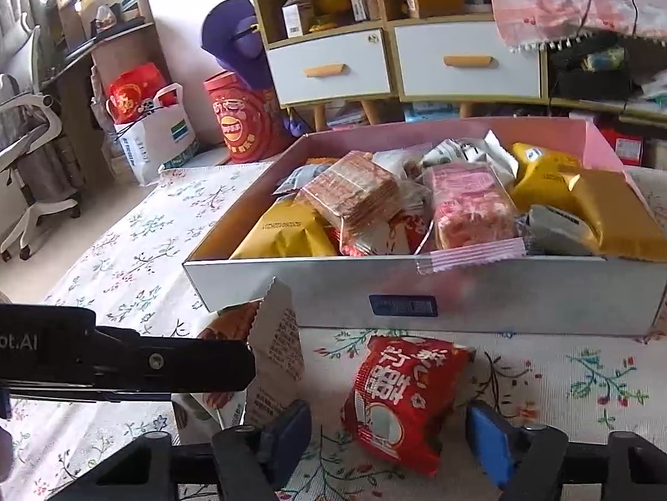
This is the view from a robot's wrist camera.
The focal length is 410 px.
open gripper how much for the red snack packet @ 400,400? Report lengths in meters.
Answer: The red snack packet @ 400,400: about 0.037 m.
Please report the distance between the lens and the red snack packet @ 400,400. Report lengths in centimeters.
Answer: It's 14.0 cm away.
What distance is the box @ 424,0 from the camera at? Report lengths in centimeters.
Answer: The box @ 424,0 sits about 78.9 cm away.
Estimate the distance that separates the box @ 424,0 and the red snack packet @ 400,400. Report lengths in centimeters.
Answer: Estimated: 102.8 cm.
